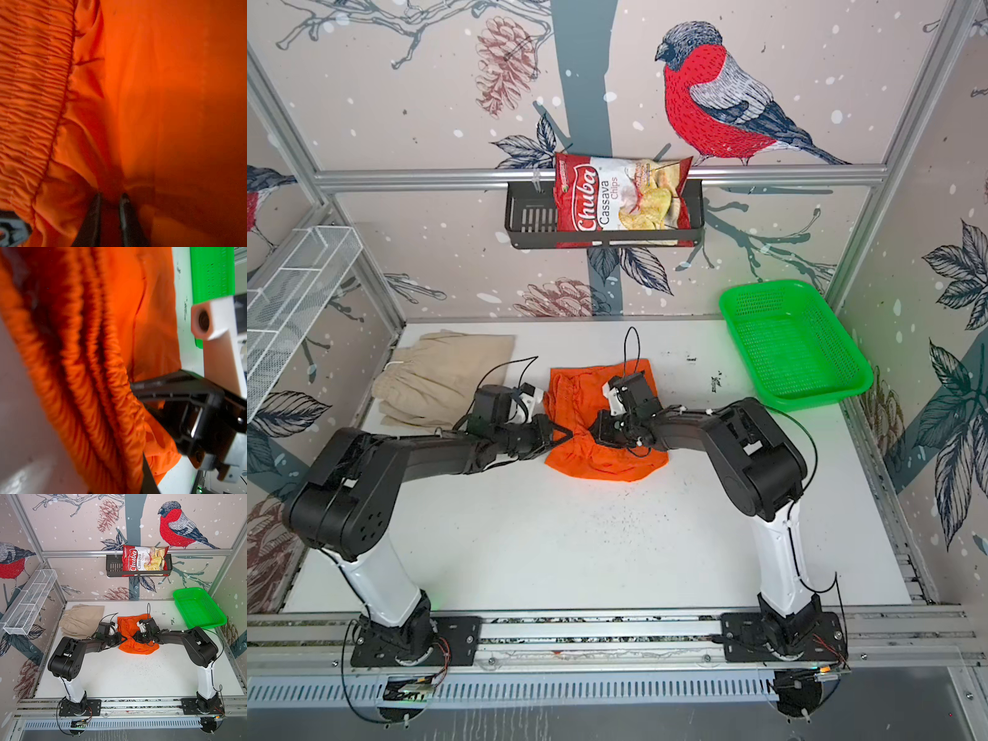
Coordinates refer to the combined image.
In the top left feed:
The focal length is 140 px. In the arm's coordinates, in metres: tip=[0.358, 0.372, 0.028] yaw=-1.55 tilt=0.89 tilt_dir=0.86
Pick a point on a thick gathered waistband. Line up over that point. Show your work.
Thick gathered waistband: at (25, 96)
Spot straight below the gripper: (108, 200)
Gap right in the image ≈ -0.031 m
Gap up in the image ≈ 0.065 m
Image right, in the arm's axes = (cos(yaw), sin(yaw)) = (cos(-1.55), sin(-1.55)) = (0.021, -1.000)
Image up, in the arm's axes = (-sin(yaw), cos(yaw)) = (1.000, 0.021)
Move = gap right * image right + gap up * image up = -0.031 * (0.021, -1.000) + 0.065 * (1.000, 0.021) = (0.064, 0.032) m
Target = tip + move = (0.358, 0.372) + (0.064, 0.032) = (0.422, 0.404) m
Distance to move = sqrt(0.064^2 + 0.032^2) = 0.072 m
Already lined up (within 0.02 m)? 0.072 >= 0.02, so no
